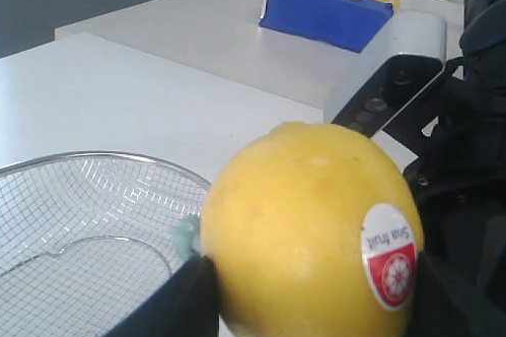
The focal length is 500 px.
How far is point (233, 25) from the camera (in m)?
1.09
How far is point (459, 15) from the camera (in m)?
1.64
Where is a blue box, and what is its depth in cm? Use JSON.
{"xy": [315, 12], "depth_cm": 109.2}
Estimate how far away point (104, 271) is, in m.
0.40
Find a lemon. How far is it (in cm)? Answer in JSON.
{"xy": [311, 230], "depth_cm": 10.2}
